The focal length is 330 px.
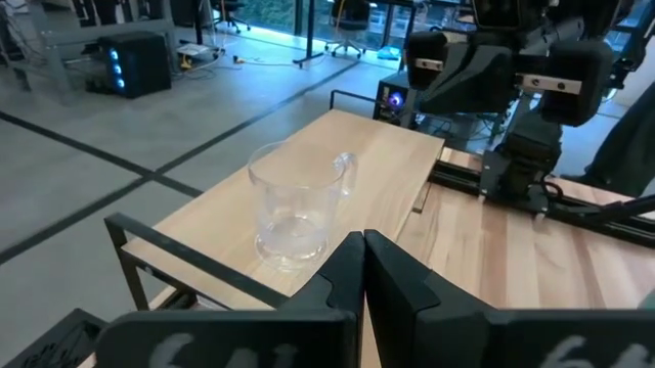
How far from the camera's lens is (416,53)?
14.05 inches

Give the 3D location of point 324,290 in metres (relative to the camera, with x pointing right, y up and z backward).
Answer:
(-0.001, -0.020, -0.066)

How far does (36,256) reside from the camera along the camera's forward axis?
1449 millimetres

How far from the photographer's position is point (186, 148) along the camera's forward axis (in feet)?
7.690

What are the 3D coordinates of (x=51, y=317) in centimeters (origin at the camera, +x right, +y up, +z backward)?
(-104.0, -48.4, -122.2)

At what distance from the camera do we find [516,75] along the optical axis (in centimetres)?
28.1

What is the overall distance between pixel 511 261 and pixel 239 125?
2529 millimetres

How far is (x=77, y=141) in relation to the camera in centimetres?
229.2

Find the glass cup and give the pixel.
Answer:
(297,204)

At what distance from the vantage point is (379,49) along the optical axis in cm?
457.7

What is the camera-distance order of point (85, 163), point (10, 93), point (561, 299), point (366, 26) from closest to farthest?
point (561, 299) < point (85, 163) < point (10, 93) < point (366, 26)

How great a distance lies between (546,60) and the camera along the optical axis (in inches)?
10.43

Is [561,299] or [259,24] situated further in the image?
[259,24]

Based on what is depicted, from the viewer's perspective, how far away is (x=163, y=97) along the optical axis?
3.079m

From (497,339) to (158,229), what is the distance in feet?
1.010

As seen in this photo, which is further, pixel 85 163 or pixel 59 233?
pixel 85 163

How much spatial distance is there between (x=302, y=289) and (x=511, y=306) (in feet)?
1.557

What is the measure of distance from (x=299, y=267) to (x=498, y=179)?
543mm
